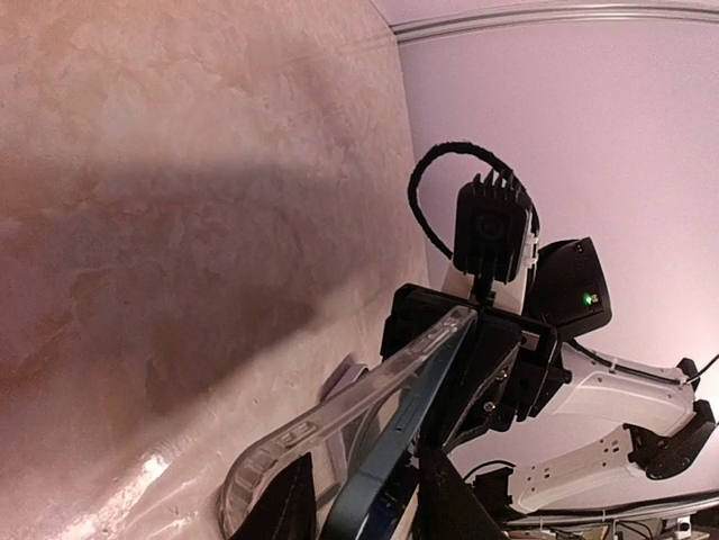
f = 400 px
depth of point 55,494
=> about 0.085 metres
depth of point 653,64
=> about 0.508 metres
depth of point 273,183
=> about 0.228 metres
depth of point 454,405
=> about 0.162 metres
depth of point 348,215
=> about 0.336 metres
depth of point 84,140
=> about 0.110 metres
